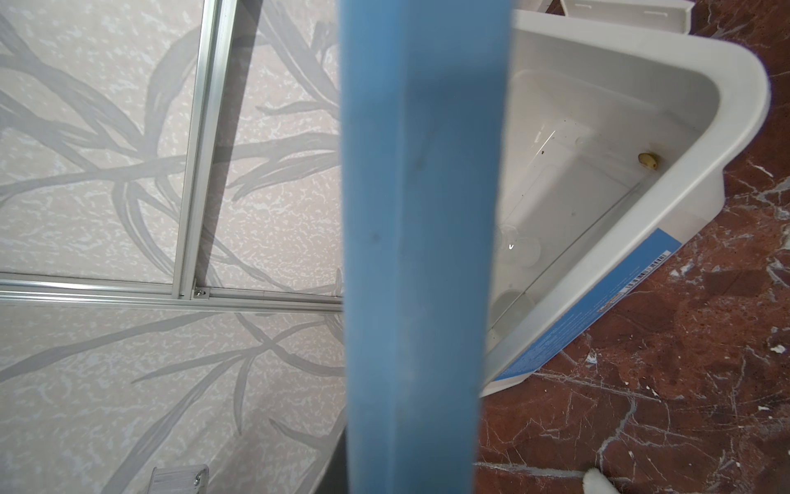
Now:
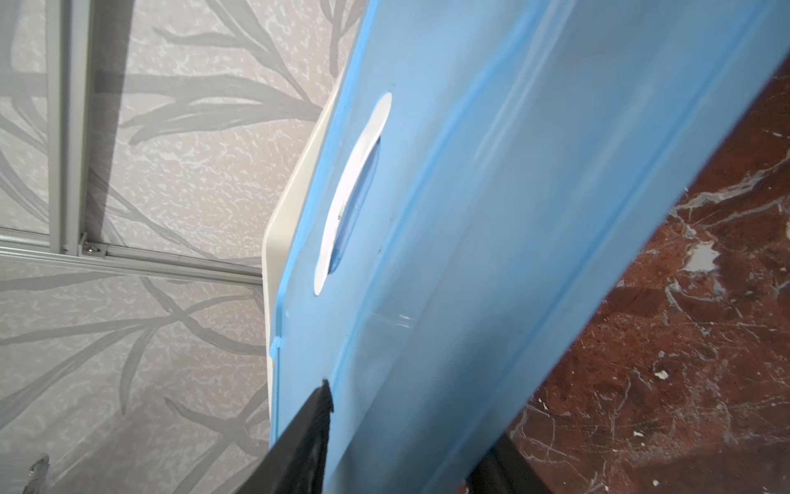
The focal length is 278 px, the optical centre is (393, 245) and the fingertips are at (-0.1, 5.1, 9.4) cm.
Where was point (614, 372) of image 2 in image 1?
[724, 352]
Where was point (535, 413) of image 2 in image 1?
[645, 401]
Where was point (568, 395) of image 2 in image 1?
[678, 379]
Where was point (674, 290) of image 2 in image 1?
[776, 268]
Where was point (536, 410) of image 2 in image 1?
[645, 397]
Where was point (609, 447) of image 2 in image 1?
[733, 424]
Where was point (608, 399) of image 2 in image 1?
[723, 378]
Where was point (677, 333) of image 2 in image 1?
[787, 308]
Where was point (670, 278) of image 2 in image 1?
[769, 257]
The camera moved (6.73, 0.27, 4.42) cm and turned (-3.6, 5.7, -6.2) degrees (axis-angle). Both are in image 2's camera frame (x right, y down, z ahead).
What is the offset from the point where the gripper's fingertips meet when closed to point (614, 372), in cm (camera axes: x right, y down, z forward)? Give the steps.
In image 1: (724, 352)
Lens distortion: small, but non-square pixels can throw off triangulation
Depth ≈ 21.0 cm
Right of the camera ≈ 16.7 cm
Down from the camera ≈ 9.0 cm
Offset = (right, down, depth) - fingertips = (16.7, 9.0, 21.0) - (-0.1, 5.1, 9.4) = (16.8, 3.9, 11.6) cm
Is that point where the fingertips would close? no
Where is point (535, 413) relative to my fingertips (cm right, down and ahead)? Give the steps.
In image 1: (645, 401)
Lens distortion: small
With the camera's turn undone = (645, 401) rotated by (3.6, -5.7, 6.2) degrees = (577, 390)
Shift in x = 577 - 535 = 42 px
Pixels from centre = 577 - 393 = 184 px
Depth = (focal length × move right - pixels from centre × move ahead) / shift = (278 × 6.73 - 184 × 4.42) / 42 = (1870.94 - 813.28) / 42 = 1057.66 / 42 = 25.2 cm
Right of the camera ≈ 12.9 cm
Down from the camera ≈ 14.3 cm
Offset = (right, down, depth) - fingertips = (12.9, 14.3, 25.2) - (-0.1, 5.1, 9.4) = (13.0, 9.2, 15.8) cm
Is that point where the fingertips would close? no
